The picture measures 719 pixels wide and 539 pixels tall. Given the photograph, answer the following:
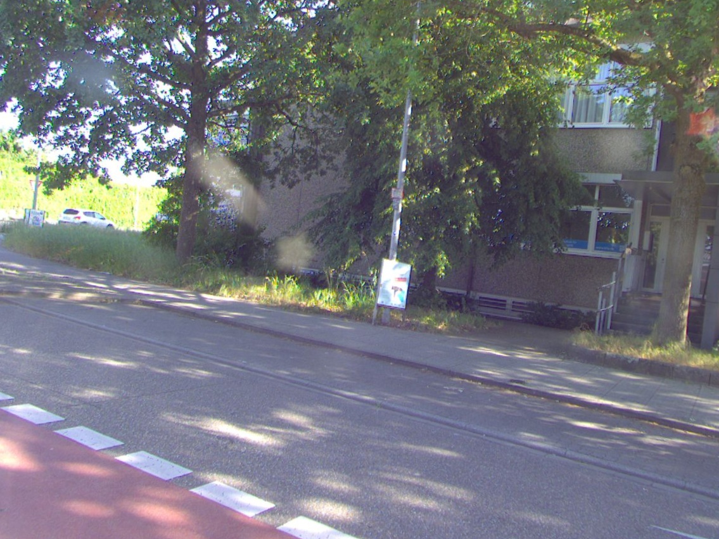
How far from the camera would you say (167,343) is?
8.80m

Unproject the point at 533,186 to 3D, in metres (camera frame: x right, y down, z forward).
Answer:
(4.09, -1.87, 14.59)

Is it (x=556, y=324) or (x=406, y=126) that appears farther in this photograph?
(x=556, y=324)

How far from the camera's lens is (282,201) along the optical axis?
25010 mm

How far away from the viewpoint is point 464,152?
14.0m

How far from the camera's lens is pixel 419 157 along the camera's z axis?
535 inches

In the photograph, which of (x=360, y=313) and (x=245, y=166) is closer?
(x=360, y=313)

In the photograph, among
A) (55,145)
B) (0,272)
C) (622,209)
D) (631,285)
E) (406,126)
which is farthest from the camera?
(622,209)

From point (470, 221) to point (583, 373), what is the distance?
4.86m

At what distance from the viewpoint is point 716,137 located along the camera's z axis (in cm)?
625

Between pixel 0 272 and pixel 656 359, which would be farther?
pixel 0 272

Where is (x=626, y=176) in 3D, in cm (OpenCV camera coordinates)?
(647, -217, 1504)

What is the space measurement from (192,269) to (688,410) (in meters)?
11.8

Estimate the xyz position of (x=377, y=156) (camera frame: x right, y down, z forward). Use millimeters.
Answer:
(429, -2520, 14436)

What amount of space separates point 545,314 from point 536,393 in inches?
400

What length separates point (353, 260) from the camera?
1397 centimetres

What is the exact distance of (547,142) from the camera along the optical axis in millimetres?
14454

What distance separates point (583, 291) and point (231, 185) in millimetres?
12856

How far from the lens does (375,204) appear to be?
1447cm

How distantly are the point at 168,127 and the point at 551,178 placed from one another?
10135 mm

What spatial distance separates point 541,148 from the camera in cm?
1422

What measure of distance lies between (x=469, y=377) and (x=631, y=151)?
499 inches

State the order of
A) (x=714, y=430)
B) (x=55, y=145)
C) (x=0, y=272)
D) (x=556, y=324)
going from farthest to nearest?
(x=55, y=145) > (x=556, y=324) > (x=0, y=272) > (x=714, y=430)
